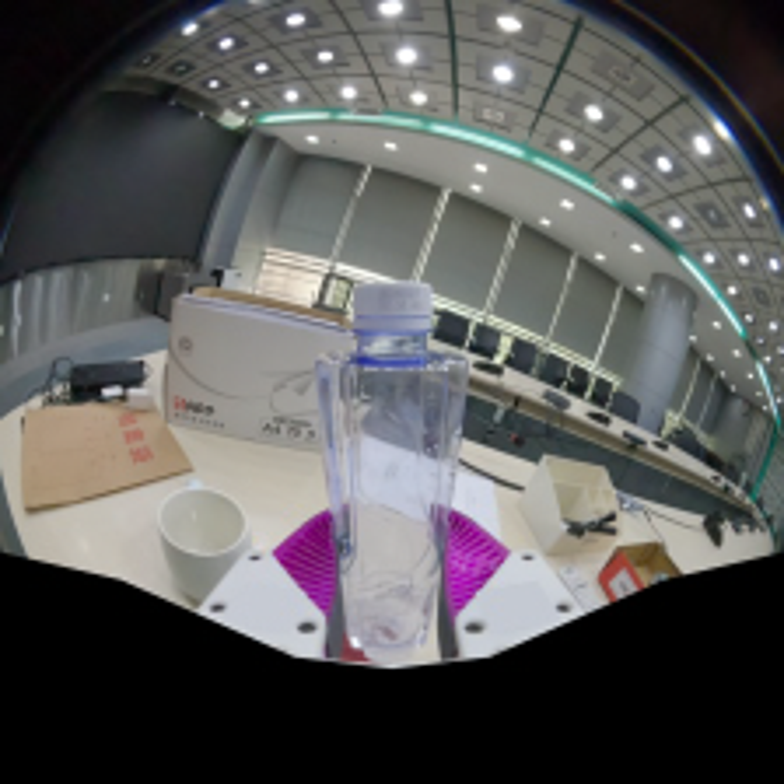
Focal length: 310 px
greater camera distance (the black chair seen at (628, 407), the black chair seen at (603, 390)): the black chair seen at (603, 390)
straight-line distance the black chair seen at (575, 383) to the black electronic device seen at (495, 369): 4.245 m
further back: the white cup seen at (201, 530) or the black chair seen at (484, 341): the black chair
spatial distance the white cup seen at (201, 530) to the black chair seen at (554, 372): 5.527 m
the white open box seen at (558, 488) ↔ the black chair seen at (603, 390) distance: 6.364 m
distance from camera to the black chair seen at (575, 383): 5.223 m
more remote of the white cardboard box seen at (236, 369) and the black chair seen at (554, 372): the black chair
